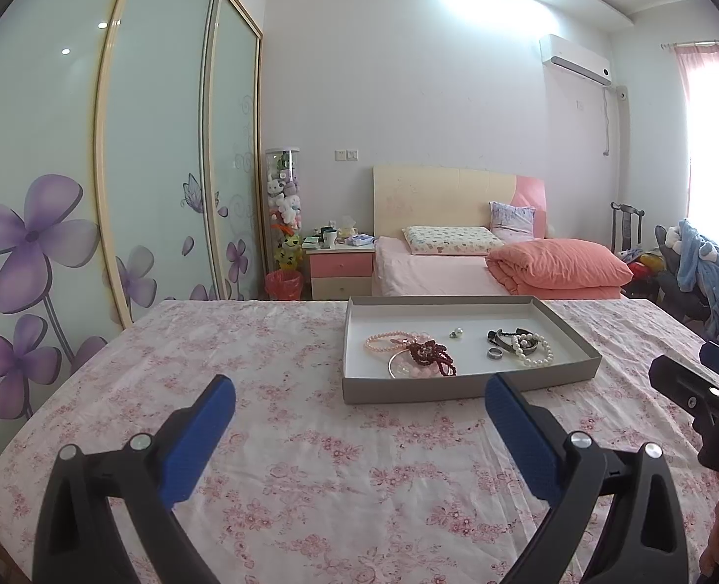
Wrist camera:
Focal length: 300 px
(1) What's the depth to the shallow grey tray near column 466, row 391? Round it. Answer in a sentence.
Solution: In this image, the depth of the shallow grey tray near column 466, row 391 is roughly 11 inches.
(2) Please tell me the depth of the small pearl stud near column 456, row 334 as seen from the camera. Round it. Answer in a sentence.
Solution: The small pearl stud near column 456, row 334 has a depth from the camera of 16 inches.
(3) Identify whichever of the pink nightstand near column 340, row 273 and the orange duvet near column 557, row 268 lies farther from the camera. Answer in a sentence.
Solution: Depth comparison of the pink nightstand near column 340, row 273 and the orange duvet near column 557, row 268: the farther is the pink nightstand.
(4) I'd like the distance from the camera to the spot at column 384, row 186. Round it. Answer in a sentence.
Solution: The spot at column 384, row 186 lies at roughly 85 inches from the camera.
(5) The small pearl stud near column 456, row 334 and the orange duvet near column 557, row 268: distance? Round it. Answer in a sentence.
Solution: The small pearl stud near column 456, row 334 and the orange duvet near column 557, row 268 are 42 inches apart.
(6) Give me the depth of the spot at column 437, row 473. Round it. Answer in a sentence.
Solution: The image puts the spot at column 437, row 473 at a depth of 8 inches.
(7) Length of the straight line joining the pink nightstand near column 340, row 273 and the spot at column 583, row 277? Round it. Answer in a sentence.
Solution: A string stretched from the pink nightstand near column 340, row 273 to the spot at column 583, row 277 would measure 60 inches.
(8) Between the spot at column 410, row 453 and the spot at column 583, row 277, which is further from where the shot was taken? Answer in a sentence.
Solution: Of the spot at column 583, row 277 and the spot at column 410, row 453, the one farther from the camera is the spot at column 583, row 277.
